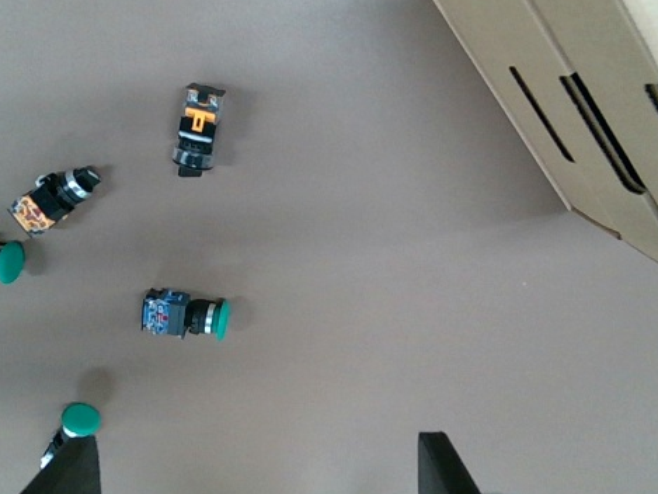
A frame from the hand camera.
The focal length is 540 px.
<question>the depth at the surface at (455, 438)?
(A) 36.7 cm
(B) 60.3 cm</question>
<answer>B</answer>
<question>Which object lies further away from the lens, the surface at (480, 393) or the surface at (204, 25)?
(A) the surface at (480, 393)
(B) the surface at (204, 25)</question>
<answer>A</answer>
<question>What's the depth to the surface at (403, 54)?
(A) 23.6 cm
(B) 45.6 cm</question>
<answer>B</answer>
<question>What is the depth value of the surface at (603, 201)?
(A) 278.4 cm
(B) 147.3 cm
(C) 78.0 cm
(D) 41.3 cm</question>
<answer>D</answer>
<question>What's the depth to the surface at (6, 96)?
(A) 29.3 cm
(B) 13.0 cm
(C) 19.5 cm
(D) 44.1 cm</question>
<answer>D</answer>
